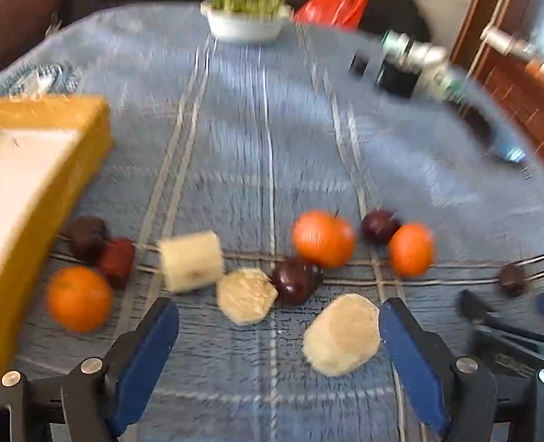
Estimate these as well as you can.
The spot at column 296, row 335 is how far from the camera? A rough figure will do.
That's 6 inches.
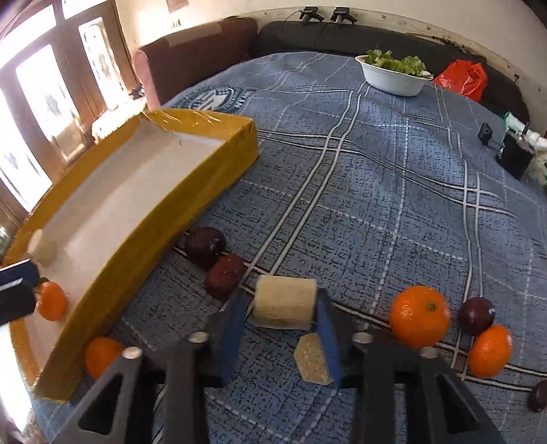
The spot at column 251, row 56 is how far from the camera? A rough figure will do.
That's 51 inches.
